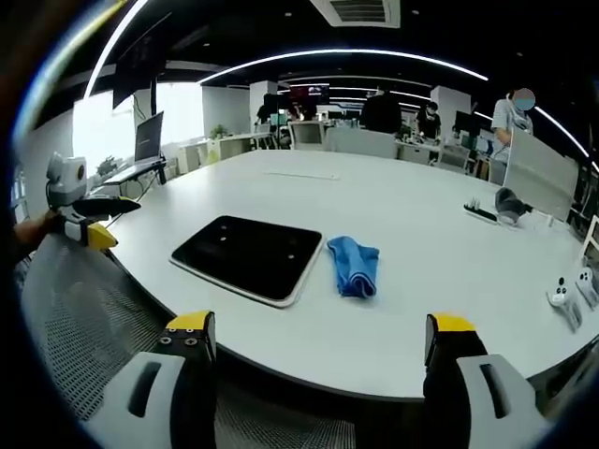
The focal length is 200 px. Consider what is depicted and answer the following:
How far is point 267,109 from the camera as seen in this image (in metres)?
3.727

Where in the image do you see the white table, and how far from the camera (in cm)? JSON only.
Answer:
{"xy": [421, 271], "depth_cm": 24.8}

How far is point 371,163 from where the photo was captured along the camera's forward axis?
90.5cm

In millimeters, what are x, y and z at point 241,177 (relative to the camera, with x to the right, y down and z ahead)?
(-261, -185, 686)

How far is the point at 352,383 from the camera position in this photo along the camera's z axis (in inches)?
5.04

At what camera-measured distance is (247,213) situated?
0.413 metres

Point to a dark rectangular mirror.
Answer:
(248,257)

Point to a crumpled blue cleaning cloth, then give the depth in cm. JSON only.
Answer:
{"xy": [355, 266], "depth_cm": 21.8}

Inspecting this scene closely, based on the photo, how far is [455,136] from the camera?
2785 millimetres

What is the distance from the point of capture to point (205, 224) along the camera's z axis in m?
0.370

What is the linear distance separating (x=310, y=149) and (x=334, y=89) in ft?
15.455

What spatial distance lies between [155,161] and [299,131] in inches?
71.35

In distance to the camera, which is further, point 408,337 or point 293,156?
point 293,156

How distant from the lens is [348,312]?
0.198m

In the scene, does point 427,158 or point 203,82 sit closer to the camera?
point 427,158

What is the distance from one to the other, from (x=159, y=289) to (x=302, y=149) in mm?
2230

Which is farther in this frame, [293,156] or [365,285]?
[293,156]

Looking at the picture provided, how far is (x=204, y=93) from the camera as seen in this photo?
3970mm

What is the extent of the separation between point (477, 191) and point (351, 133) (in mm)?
831

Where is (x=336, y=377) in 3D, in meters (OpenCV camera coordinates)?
(0.022, 0.132, 0.134)
